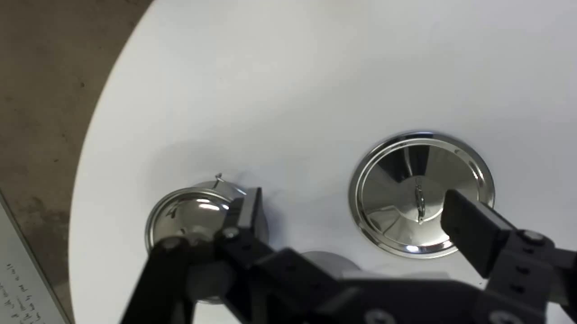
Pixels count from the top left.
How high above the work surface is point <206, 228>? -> 43 mm.
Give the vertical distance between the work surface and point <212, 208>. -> 41 mm.
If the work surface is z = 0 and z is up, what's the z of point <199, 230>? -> 44 mm.
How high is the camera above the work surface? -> 251 mm.
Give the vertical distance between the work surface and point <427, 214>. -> 0 mm.
